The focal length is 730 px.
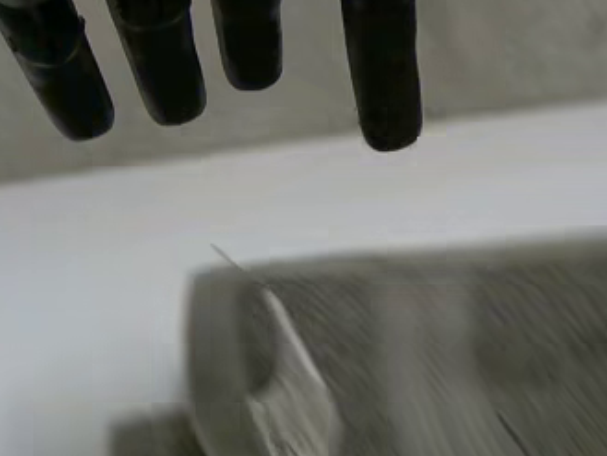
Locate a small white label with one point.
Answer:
(292, 408)

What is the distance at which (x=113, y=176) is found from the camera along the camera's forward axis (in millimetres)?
590

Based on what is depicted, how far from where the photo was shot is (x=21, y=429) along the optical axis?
1.012 ft

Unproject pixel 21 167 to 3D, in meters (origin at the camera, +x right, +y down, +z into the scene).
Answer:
(-0.214, -0.044, 0.592)

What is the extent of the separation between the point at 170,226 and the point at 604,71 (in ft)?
1.53

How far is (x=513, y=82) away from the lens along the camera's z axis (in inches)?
27.06

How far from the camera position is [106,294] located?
1.344ft

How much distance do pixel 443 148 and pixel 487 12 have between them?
14.2cm

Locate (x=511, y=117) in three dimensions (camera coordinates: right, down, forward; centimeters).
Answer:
(19.7, -10.5, 68.4)

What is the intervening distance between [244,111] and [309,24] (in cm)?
8.8

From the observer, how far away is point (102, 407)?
1.045 ft

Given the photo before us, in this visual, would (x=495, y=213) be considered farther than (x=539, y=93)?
No

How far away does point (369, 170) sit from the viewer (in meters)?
0.57

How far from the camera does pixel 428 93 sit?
66.7 cm

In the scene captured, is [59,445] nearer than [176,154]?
Yes

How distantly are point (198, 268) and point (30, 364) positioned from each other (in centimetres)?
11.2

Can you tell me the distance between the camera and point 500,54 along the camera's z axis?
67.4 centimetres
